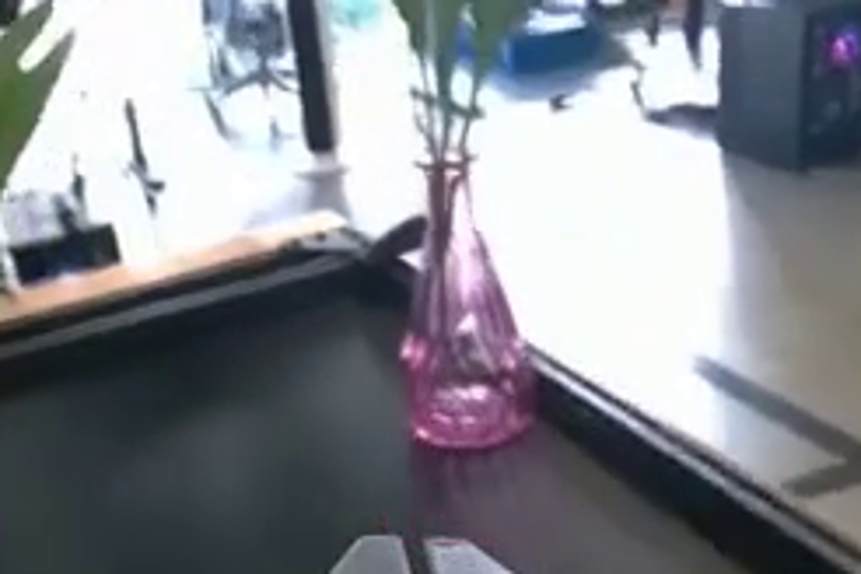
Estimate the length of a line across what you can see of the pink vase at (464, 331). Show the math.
Physical size ≈ 15.1 cm
Edges: (446, 162), (478, 451)
Apparent size = √((478 − 446)² + (451 − 162)²) = 291 px
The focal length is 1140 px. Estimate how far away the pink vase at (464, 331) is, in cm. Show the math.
Distance from the camera = focal length × physical size / apparent size = 1140 × 15.1 / 291 = 59.2 cm
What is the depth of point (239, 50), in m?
3.986
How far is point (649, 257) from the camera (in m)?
3.276
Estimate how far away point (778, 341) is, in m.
2.655
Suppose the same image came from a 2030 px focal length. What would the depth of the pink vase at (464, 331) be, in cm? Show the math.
Distance from the camera = focal length × physical size / apparent size = 2030 × 15.1 / 291 = 105.3 cm
